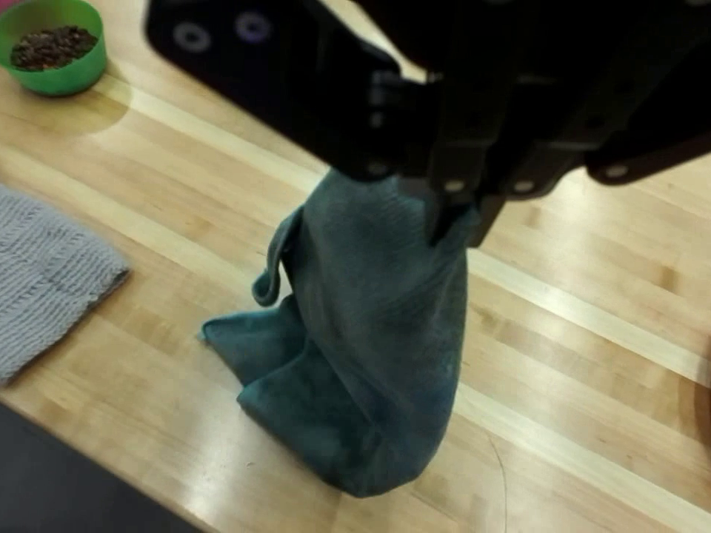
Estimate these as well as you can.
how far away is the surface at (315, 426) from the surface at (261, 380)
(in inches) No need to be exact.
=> roughly 2 inches
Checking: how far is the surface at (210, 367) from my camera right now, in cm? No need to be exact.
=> It's 36 centimetres away.
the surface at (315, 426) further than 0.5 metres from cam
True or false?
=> False
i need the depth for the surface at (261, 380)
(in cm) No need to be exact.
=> I'd estimate 34 centimetres.
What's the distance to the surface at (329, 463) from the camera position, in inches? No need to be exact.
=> Estimated at 12 inches.
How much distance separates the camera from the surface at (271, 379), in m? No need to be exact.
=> Roughly 0.34 metres.
